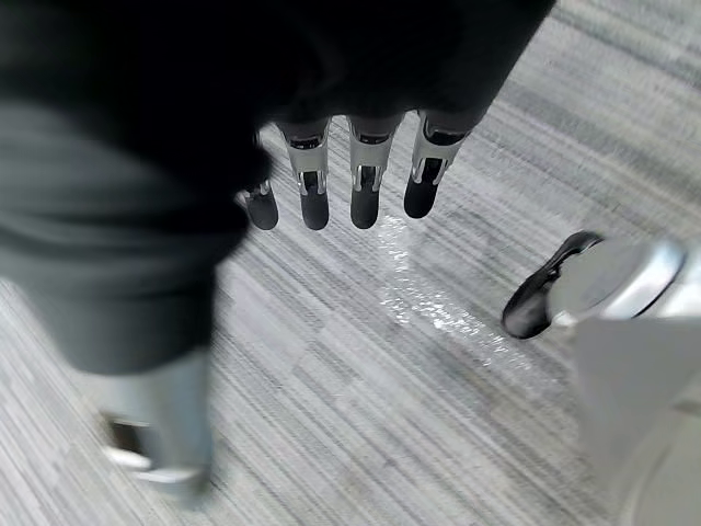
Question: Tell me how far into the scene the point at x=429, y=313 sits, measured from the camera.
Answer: Approx. 0.595 m.

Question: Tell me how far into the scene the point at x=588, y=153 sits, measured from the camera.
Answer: Approx. 0.547 m.

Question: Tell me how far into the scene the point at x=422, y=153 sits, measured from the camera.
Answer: Approx. 0.121 m.

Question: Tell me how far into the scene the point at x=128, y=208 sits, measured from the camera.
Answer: Approx. 0.050 m.

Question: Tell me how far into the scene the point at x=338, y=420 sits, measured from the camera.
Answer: Approx. 0.623 m.

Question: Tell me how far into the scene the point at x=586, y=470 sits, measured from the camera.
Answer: Approx. 0.505 m.

